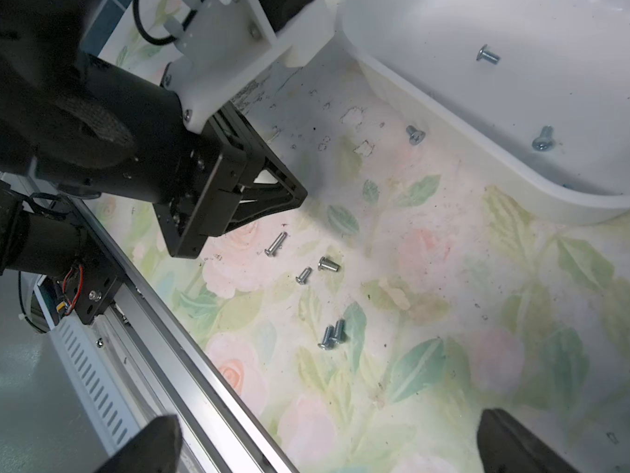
Q1. Could you check which is nearer to the camera, pixel <22, 317> or pixel <350, 361>?
A1. Between pixel <22, 317> and pixel <350, 361>, the one closer to the camera is pixel <350, 361>.

Q2. Estimate depth: pixel <383, 251>.
A2. In camera coordinates, pixel <383, 251> has a depth of 25.2cm.

Q3. the depth at pixel <446, 296>?
A3. The z-distance from the camera to pixel <446, 296> is 22.5cm.

Q4. So how far away from us is pixel <97, 95> in this picture?
A4. In this image, the depth of pixel <97, 95> is roughly 12.9cm.

Q5. Depth reading at pixel <138, 112>?
A5. The camera sees pixel <138, 112> at a depth of 14.1cm.

Q6. If I'm looking through this camera, how far away is pixel <611, 181>?
A6. The camera's distance to pixel <611, 181> comes out to 20.1cm.

Q7. Between pixel <611, 181> and pixel <22, 317>, what's the distance?
A7. The distance of pixel <611, 181> from pixel <22, 317> is about 64.4cm.

Q8. Can you estimate how far pixel <446, 296> is from pixel <138, 112>?
A8. Between pixel <138, 112> and pixel <446, 296>, the distance is 21.3cm.

